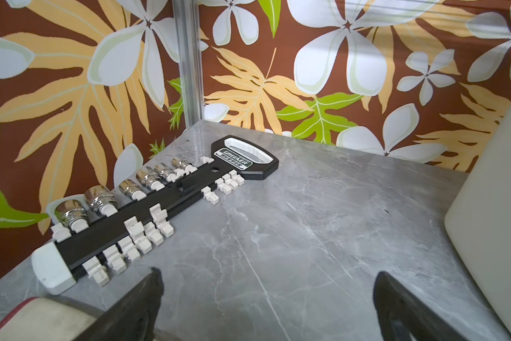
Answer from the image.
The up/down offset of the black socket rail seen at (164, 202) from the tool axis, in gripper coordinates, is 79mm down.
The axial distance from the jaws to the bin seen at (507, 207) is 108mm.
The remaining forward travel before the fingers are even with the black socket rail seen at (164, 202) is 164mm.
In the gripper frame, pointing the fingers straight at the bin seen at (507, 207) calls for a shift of 238mm right and 43mm down.
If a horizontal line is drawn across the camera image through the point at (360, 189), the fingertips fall below it.
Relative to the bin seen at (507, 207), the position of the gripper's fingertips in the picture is lower.
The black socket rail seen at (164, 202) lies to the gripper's left.
